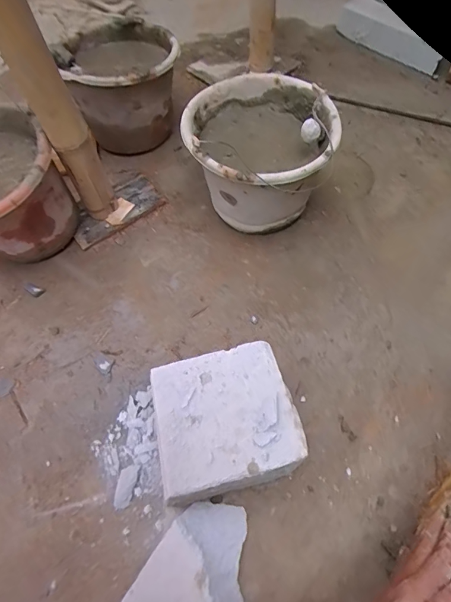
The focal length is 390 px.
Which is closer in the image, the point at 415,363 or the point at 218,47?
the point at 415,363

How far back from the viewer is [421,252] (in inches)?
30.13

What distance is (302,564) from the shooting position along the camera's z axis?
513 mm

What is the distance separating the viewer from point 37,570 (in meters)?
0.534

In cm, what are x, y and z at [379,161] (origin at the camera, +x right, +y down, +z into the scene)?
(36.8, -33.4, 93.9)

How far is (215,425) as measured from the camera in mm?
519

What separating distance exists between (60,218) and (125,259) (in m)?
0.146

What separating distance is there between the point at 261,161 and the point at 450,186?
450 mm

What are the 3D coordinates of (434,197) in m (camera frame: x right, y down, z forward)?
(0.449, -0.221, 0.845)

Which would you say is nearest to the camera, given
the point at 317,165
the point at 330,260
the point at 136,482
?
the point at 136,482

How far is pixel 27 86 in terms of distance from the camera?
0.615m

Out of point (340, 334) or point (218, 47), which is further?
point (218, 47)

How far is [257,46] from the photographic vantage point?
42.11 inches

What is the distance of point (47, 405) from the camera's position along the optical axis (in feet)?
2.170

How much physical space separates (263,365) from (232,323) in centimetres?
16.9

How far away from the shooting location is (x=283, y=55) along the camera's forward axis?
1198 mm

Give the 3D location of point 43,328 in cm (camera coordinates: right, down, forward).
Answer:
(-34.4, 5.2, 74.5)

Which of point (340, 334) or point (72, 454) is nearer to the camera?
point (72, 454)

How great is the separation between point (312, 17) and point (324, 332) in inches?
46.92

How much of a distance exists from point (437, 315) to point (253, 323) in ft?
1.066

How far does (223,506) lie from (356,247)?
0.534 m

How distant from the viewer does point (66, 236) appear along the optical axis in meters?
0.821

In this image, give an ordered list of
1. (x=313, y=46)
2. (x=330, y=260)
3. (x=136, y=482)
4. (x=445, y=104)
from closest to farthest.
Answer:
(x=136, y=482) → (x=330, y=260) → (x=445, y=104) → (x=313, y=46)
